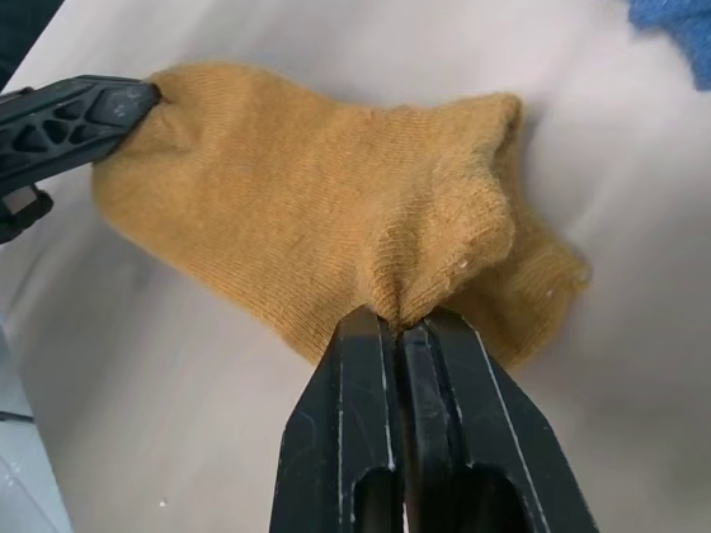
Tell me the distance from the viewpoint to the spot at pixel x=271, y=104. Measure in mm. Around 166 millimeters.
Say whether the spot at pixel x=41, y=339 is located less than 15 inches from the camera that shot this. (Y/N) Y
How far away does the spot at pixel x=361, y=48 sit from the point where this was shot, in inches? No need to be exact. 8 inches from the camera.
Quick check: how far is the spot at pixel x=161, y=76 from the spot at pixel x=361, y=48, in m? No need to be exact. roughly 0.08 meters
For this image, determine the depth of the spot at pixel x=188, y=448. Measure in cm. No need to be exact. I'd say 18 centimeters.
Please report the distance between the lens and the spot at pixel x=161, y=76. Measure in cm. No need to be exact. 18 centimeters from the camera.
